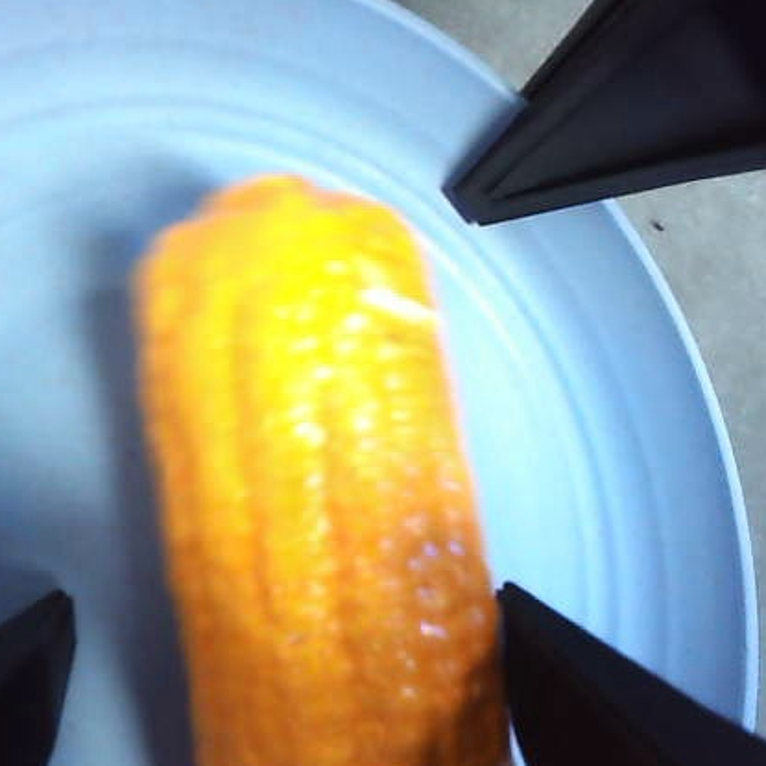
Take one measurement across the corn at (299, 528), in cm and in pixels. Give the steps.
True size ≈ 4.4 cm
Opposite edges: (165, 549), (473, 502)
Apparent size = √((473 − 165)² + (549 − 502)²) = 312 px
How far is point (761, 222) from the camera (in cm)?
31.6
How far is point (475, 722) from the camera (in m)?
0.107
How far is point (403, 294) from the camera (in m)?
0.119
